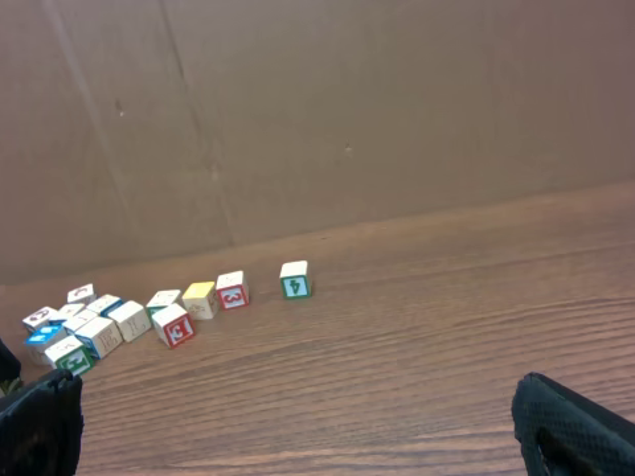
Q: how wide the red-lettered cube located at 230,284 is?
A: 3.6 centimeters
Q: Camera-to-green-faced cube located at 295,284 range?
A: 47.7 centimeters
